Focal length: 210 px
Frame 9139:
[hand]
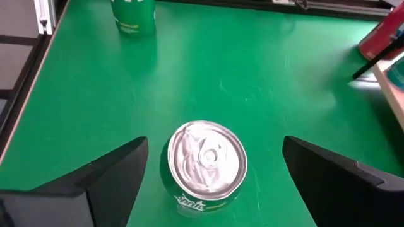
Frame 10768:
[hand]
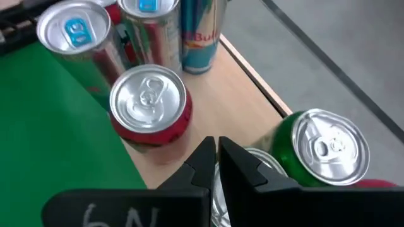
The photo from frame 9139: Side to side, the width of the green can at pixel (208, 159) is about 6.0 centimetres.
